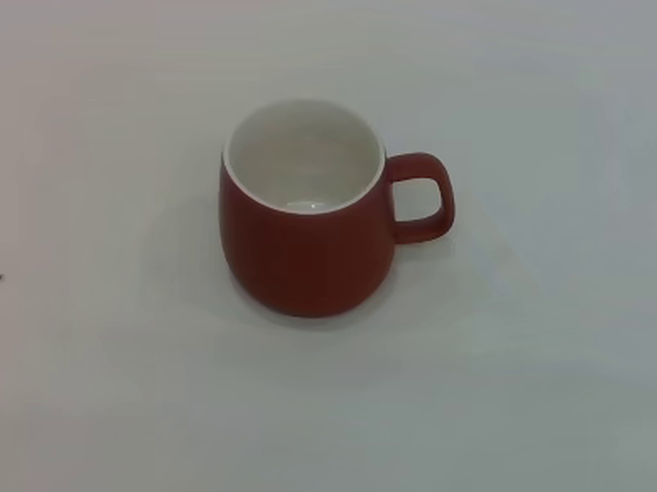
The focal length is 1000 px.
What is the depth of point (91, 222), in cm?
56.6
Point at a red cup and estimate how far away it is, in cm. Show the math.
Position in the image: (312, 231)
Edges: (270, 307), (370, 127)
Span in the image = sqrt((370 - 270)^2 + (307 - 127)^2) = 206 px
Physical span ≈ 11.1 cm
Depth = focal length * physical span / span in the image = 1000 * 11.1 / 206 = 53.9 cm
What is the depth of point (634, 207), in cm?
60.3
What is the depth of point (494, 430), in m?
0.52
